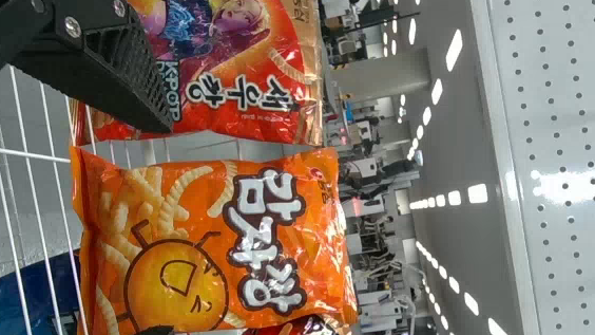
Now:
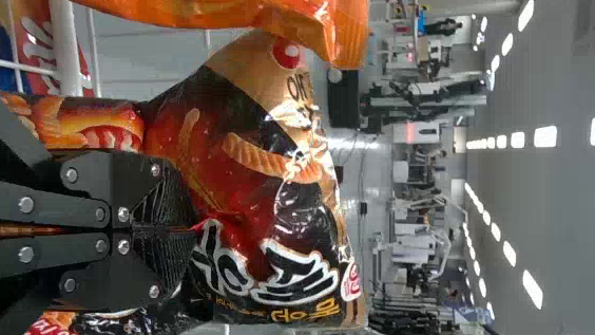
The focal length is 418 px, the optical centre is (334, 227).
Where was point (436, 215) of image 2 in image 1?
[395, 278]
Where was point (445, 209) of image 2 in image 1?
[403, 272]
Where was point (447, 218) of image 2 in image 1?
[406, 279]
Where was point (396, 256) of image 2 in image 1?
[364, 327]
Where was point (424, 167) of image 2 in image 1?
[375, 235]
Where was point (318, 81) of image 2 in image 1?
hidden
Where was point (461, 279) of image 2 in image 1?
out of view
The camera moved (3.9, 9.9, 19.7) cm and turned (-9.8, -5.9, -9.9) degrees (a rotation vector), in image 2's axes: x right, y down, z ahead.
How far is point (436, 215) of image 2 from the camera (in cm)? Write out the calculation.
Same point in image 1: (395, 278)
Lens distortion: small
Without the rotation = (395, 278) rotated by (9.8, 5.9, 9.9) degrees = (435, 220)
Disparity in y = 220 - 215 = 5 px, too small to triangulate
Depth ~ 620.7 cm
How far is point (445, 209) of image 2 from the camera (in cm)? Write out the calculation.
Same point in image 1: (403, 272)
Lens distortion: small
Without the rotation = (403, 272) rotated by (9.8, 5.9, 9.9) degrees = (445, 216)
Disparity in y = 216 - 209 = 7 px, too small to triangulate
Depth ~ 613.4 cm
